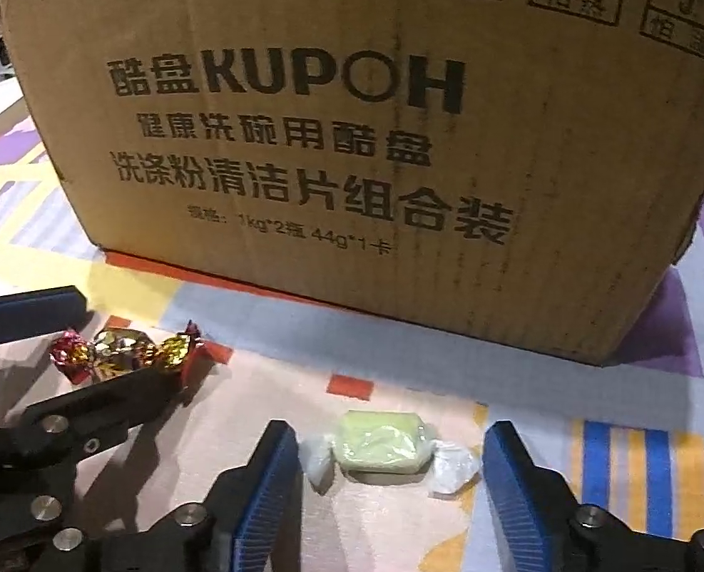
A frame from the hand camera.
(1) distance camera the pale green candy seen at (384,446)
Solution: Depth: 11.3cm.
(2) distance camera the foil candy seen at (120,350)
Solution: Depth: 13.1cm.
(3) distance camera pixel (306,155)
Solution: Depth: 10.9cm.
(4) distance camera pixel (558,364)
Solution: Depth: 13.5cm.
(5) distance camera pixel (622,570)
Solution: Depth: 5.1cm.
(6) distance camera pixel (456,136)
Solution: Depth: 9.0cm.
